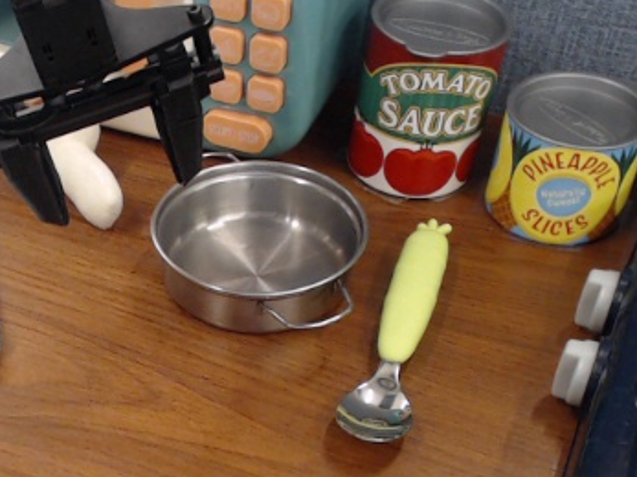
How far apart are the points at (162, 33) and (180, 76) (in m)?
0.016
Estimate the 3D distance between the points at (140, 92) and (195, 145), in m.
0.031
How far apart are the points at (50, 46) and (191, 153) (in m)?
0.076
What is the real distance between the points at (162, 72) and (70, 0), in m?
0.054
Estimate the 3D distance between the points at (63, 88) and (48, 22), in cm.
2.7
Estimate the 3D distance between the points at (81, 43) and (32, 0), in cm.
2.5
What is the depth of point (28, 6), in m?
0.372
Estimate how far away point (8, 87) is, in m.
0.404
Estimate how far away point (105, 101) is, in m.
0.418
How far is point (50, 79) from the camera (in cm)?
39.7
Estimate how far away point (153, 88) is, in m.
0.418
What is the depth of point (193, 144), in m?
0.432
